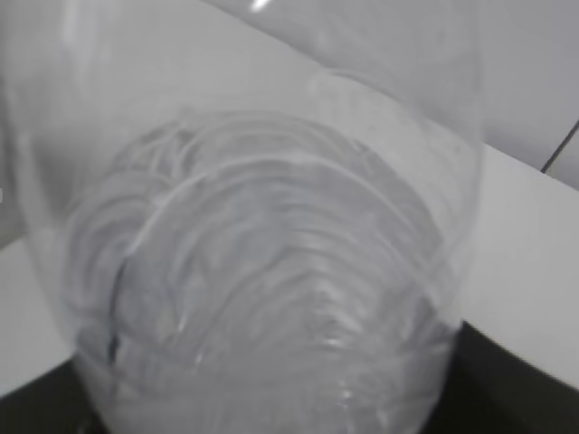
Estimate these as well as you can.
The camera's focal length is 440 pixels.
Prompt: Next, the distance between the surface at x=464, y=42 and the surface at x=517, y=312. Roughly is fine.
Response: Around 227 mm

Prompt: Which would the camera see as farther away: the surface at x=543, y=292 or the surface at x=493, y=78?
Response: The surface at x=493, y=78

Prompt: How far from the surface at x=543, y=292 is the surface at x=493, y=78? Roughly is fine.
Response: Around 186 mm

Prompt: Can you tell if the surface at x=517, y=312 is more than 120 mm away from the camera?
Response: Yes

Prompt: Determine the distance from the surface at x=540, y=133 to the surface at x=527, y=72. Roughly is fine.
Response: Around 54 mm

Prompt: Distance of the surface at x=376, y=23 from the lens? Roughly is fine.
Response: Around 410 mm

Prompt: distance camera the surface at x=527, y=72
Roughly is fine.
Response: Around 365 mm

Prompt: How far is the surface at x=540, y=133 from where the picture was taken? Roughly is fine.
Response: Around 384 mm

